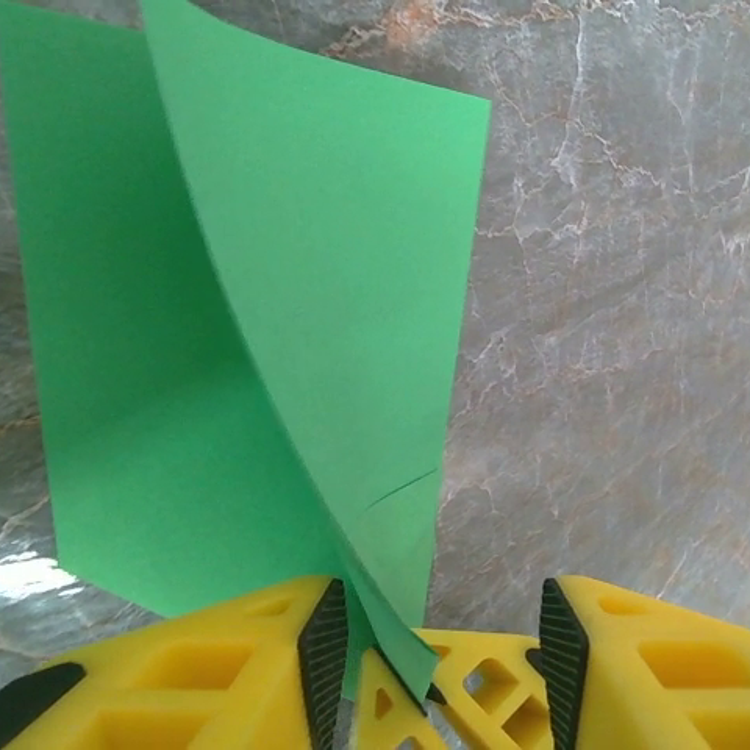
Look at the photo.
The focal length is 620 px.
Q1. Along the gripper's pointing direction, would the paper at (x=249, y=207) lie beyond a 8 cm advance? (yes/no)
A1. No

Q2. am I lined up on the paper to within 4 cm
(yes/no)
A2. No

